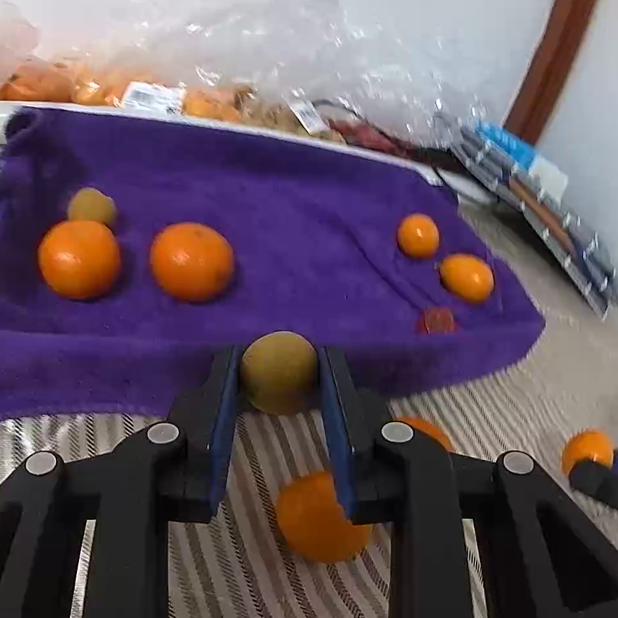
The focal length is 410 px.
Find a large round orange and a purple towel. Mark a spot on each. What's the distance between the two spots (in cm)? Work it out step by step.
Large round orange: pixel (190, 258), depth: about 18.6 cm
Purple towel: pixel (308, 219), depth: about 29.6 cm
Difference across the image: about 6.8 cm
Depth difference = 29.6 - 18.6 = 11.0 cm
Straight-line distance = sqrt(difference across the image^2 + depth difference^2) = sqrt(6.8^2 + 11.0^2) = 12.9 cm
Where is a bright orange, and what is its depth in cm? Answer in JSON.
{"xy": [311, 519], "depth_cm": 11.2}
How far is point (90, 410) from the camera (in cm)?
13.8
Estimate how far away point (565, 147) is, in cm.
57.5
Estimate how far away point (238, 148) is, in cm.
30.8
